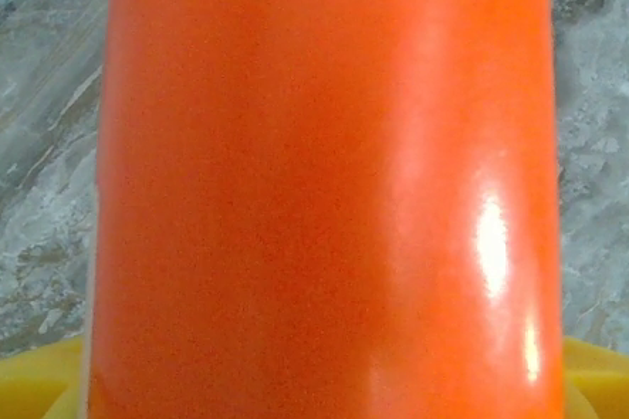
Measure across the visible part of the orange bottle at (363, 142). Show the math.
Real span ≈ 5.1 cm
Endpoints: (98, 142), (554, 142)
Span in pixels = 554 − 98 = 456 px
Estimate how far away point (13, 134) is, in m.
0.395
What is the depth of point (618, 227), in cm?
32.0
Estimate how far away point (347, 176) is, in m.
0.052
